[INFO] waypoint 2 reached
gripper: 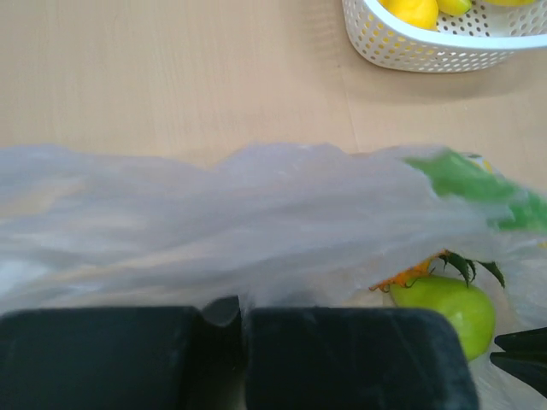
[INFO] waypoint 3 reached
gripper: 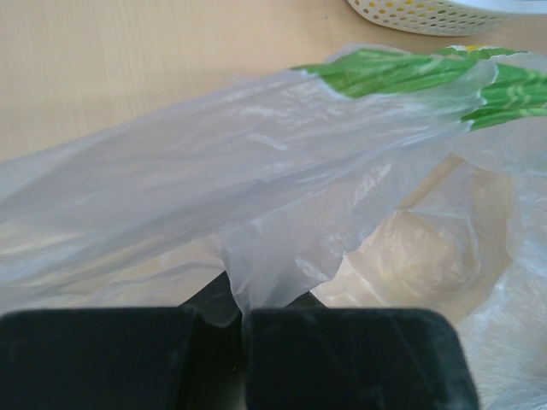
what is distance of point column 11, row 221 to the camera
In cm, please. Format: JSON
{"result_cm": 23.7}

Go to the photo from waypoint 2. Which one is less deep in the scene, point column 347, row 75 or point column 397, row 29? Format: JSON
{"result": "point column 397, row 29"}

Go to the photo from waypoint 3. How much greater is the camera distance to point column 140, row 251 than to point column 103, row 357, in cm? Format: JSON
{"result_cm": 22.0}

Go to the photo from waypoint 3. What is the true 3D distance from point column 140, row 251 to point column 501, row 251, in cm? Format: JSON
{"result_cm": 31.8}

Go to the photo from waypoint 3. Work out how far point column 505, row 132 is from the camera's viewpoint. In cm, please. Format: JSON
{"result_cm": 31.1}

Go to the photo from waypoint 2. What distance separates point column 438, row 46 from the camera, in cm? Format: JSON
{"result_cm": 29.4}

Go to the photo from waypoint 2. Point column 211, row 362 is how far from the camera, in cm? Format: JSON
{"result_cm": 5.2}

